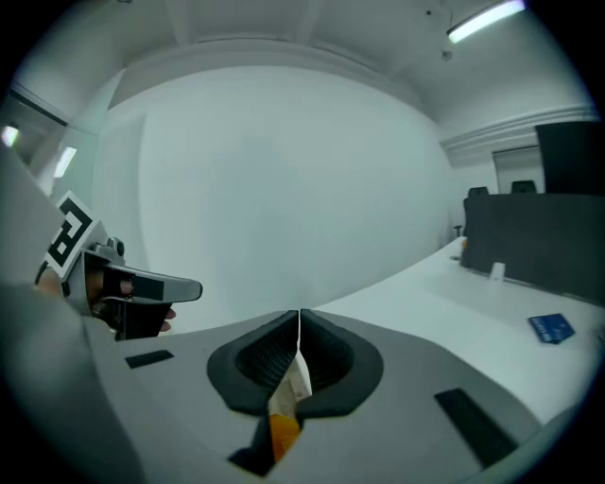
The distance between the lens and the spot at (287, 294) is 67.1 cm.
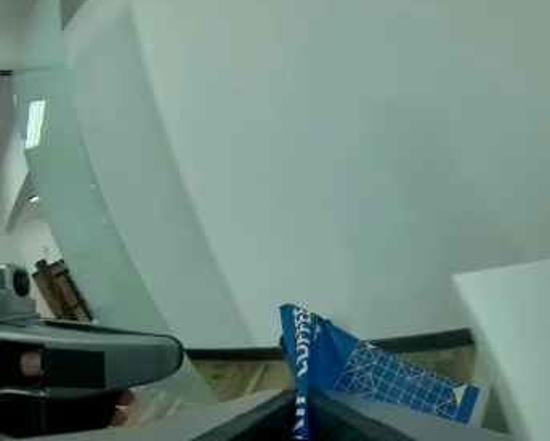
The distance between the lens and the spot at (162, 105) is 112.4 cm.
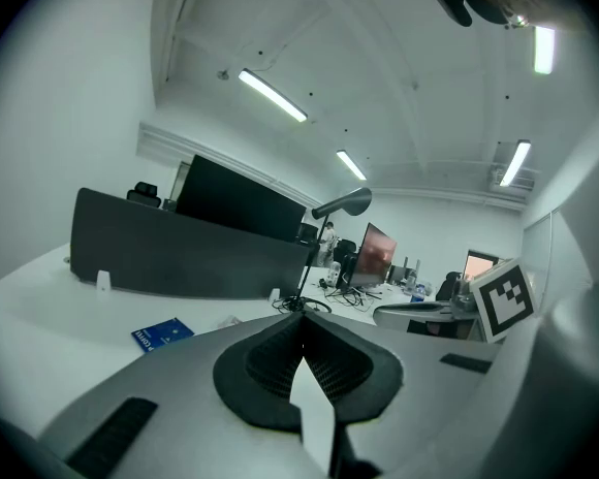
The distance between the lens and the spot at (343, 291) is 99.0 cm.
